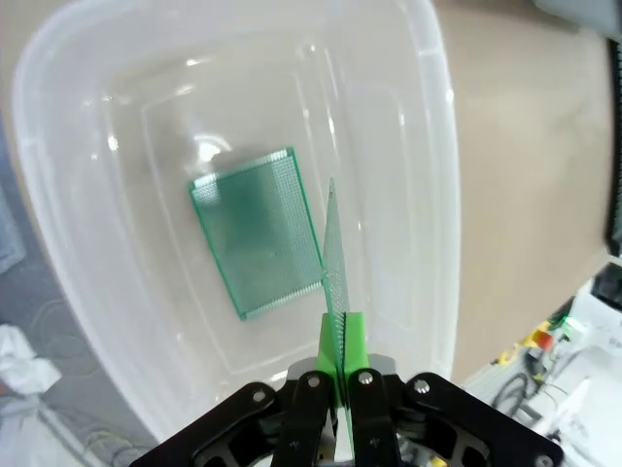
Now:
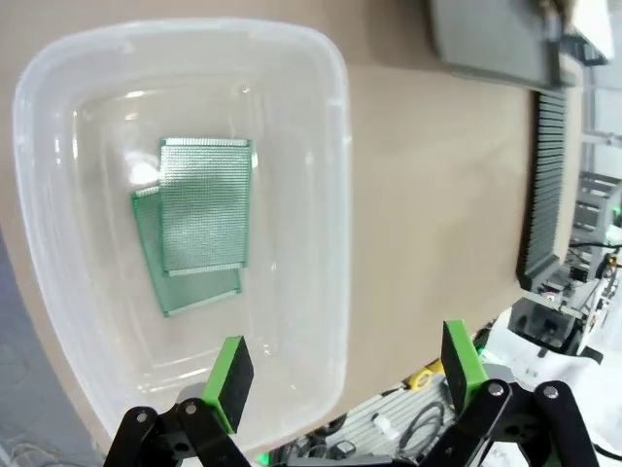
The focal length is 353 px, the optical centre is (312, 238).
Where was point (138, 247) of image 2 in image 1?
[203, 245]
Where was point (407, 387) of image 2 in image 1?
[495, 362]
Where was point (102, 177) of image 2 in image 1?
[151, 168]
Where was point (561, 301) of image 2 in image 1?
out of view
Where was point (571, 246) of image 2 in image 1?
out of view
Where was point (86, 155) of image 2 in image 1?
[126, 146]
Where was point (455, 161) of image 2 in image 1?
[545, 118]
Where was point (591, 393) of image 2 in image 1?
out of view
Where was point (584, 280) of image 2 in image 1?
out of view
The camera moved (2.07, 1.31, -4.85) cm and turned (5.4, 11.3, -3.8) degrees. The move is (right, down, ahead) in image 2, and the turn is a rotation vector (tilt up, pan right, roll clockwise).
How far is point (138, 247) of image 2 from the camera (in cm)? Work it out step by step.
Same point in image 1: (203, 245)
Lens distortion: too large to triangulate
Depth ≈ 28.1 cm
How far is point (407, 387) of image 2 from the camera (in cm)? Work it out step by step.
Same point in image 1: (495, 362)
Lens distortion: too large to triangulate
Depth ≈ 77.4 cm
